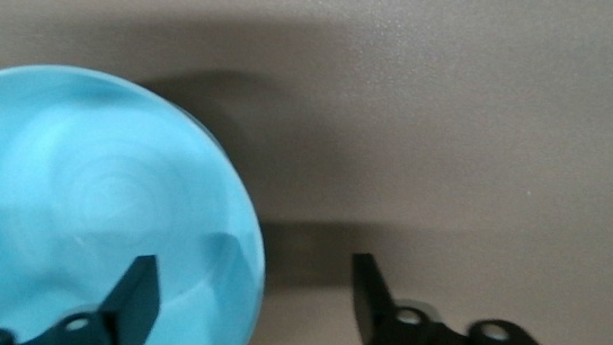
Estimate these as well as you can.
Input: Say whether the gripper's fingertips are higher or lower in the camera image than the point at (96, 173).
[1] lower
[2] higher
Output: 1
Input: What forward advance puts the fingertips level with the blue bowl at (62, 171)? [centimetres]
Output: 1.0 cm
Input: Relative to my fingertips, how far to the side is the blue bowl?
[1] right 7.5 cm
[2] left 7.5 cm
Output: 2
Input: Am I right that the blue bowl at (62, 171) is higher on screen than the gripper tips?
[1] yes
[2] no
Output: 1
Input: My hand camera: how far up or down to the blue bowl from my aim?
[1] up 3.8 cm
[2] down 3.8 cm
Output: 1
